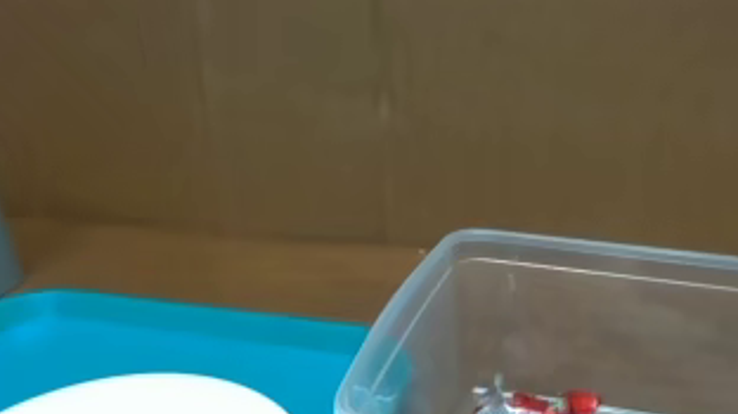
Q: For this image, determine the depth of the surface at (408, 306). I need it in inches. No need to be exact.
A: Roughly 13 in from the viewpoint.
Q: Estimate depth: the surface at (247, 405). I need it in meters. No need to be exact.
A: It's roughly 0.40 m from the lens.
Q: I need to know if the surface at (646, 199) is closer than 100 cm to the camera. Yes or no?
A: yes
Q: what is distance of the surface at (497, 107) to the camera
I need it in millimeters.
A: That's 584 mm.
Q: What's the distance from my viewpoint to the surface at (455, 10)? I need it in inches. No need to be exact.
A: Its depth is about 22 in.
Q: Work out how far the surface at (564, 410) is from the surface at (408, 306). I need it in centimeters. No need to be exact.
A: About 11 cm apart.
